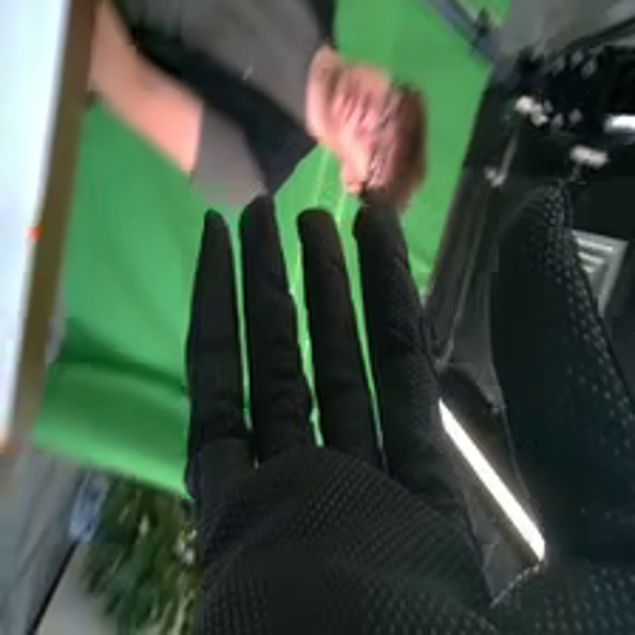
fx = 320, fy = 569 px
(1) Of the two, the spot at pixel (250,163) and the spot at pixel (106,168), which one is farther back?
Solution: The spot at pixel (106,168).
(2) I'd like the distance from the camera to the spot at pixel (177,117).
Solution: Roughly 69.6 cm.
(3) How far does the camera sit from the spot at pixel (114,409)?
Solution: Roughly 134.2 cm.
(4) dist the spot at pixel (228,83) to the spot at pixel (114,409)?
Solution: Roughly 103.2 cm.
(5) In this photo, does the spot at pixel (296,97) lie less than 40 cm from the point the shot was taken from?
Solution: Nope.
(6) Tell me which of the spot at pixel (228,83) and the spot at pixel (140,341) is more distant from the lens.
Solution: The spot at pixel (140,341).
